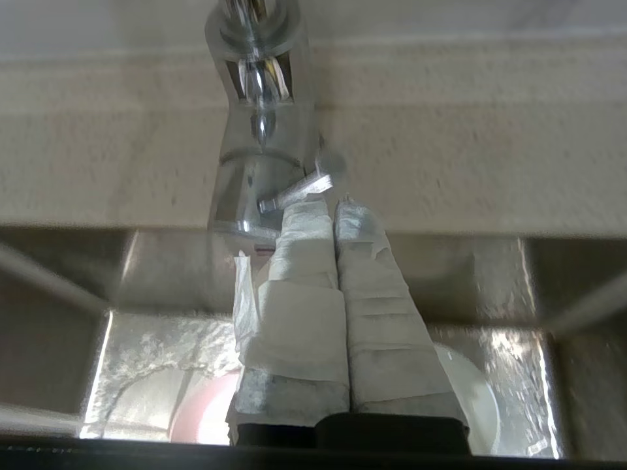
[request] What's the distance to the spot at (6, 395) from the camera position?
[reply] 14.3 inches
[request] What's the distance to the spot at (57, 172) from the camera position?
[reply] 12.1 inches
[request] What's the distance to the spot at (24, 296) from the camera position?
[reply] 14.7 inches
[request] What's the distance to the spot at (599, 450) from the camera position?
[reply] 14.6 inches
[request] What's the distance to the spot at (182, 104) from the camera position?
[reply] 12.3 inches
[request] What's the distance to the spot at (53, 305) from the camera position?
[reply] 15.9 inches
